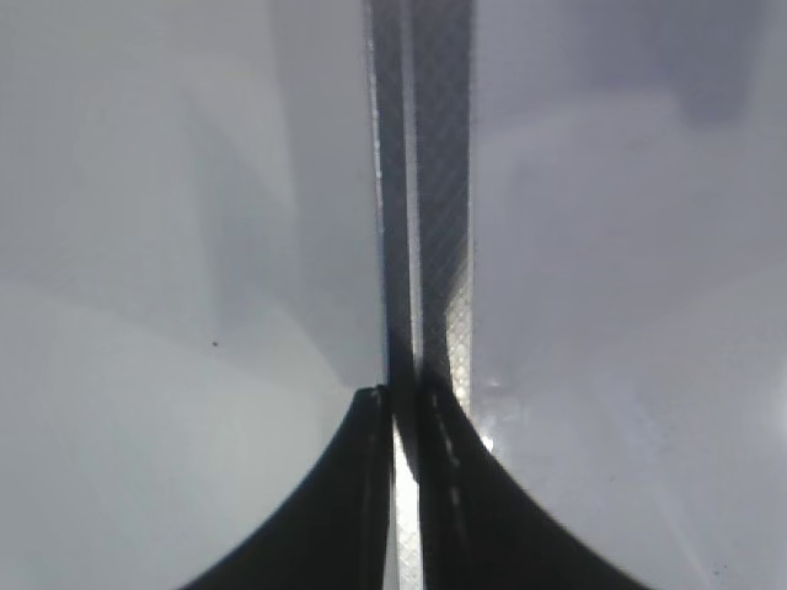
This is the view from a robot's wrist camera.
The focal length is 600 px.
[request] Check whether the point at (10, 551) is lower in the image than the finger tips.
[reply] yes
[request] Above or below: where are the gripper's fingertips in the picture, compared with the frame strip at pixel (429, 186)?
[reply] below
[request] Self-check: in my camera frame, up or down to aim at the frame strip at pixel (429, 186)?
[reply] up
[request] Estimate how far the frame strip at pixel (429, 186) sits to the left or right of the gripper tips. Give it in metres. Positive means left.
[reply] -0.004
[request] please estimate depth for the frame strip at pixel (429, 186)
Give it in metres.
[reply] 0.107
